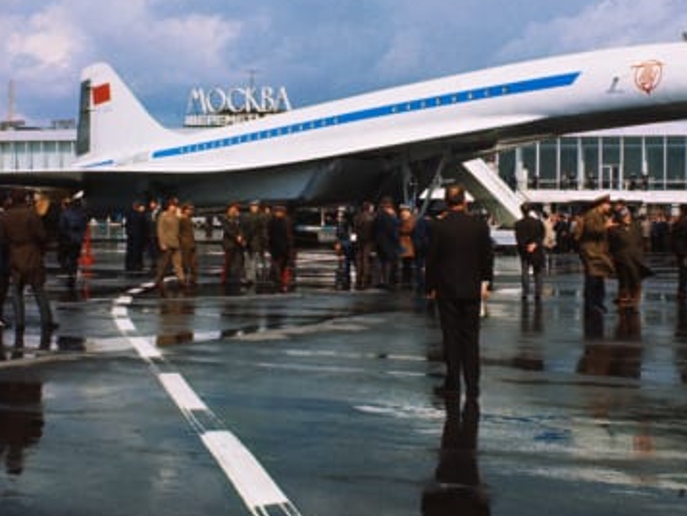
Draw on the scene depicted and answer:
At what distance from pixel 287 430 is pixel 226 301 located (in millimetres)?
10063

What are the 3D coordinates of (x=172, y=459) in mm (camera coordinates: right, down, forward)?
(-896, 1050, 6220)

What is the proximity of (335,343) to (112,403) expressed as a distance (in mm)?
3987

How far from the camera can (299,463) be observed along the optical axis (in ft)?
20.3

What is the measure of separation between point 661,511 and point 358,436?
2.15 m

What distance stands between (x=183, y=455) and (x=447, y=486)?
1.49m

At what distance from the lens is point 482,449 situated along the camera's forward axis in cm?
657

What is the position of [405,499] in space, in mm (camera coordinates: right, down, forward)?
(285, 1105, 5417)

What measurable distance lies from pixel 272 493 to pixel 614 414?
3038mm

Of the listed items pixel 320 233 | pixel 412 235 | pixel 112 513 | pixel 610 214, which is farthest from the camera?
pixel 320 233

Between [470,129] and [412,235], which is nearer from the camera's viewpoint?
[412,235]

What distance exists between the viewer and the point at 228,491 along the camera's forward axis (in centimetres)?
552

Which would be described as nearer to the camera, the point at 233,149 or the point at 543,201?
the point at 233,149

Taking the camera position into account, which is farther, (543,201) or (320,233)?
(543,201)

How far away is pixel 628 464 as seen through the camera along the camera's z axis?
243 inches

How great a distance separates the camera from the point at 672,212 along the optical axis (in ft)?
192

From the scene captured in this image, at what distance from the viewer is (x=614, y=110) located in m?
26.4

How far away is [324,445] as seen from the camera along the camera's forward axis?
6.61 m

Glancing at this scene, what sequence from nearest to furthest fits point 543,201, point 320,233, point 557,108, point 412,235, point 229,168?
point 412,235
point 557,108
point 229,168
point 320,233
point 543,201

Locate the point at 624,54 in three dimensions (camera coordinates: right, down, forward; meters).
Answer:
(6.40, -4.62, 26.07)

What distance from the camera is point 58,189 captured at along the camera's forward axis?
133ft

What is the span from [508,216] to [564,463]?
100 feet

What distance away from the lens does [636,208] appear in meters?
56.3
